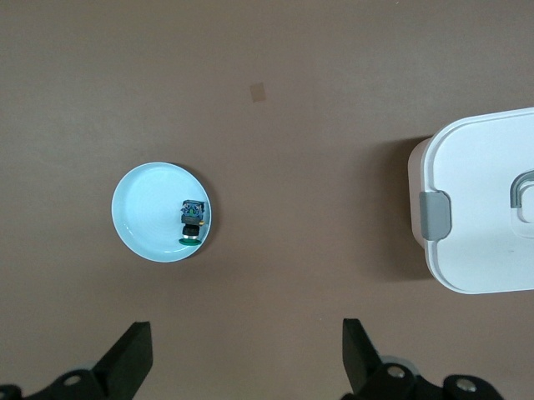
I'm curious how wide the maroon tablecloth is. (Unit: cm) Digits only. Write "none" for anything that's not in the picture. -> none
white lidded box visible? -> Yes.
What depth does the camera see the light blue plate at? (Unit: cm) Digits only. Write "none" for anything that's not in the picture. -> 60.1
